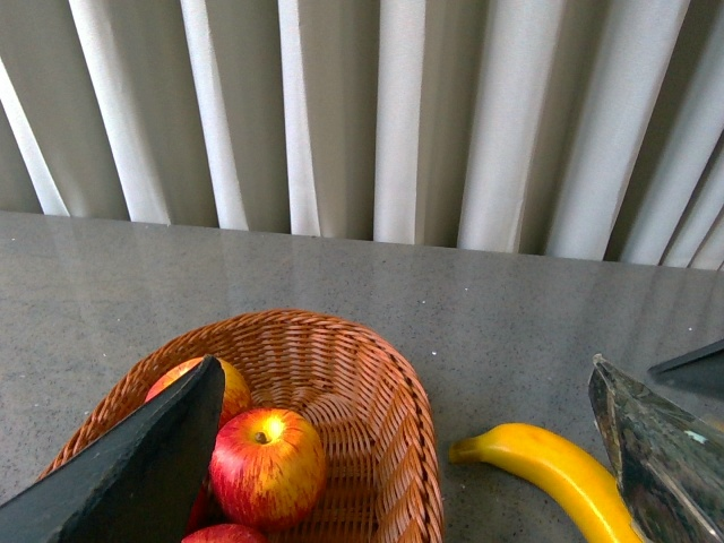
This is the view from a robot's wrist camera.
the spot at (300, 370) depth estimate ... 40.9 centimetres
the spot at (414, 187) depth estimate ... 62.1 centimetres
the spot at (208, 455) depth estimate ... 9.3 centimetres
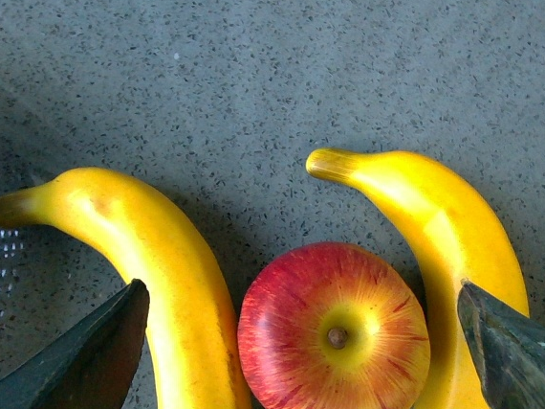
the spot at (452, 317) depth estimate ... 16.6 centimetres
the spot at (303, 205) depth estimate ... 20.2 centimetres
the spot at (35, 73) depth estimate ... 21.2 centimetres
